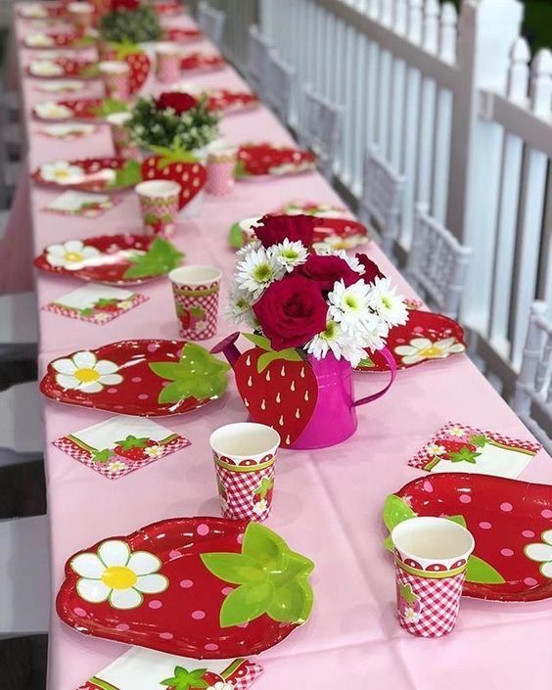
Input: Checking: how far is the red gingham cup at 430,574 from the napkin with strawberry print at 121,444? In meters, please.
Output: 0.50
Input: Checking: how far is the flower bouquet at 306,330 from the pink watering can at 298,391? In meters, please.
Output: 0.11
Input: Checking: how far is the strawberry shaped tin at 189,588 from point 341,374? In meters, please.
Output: 0.34
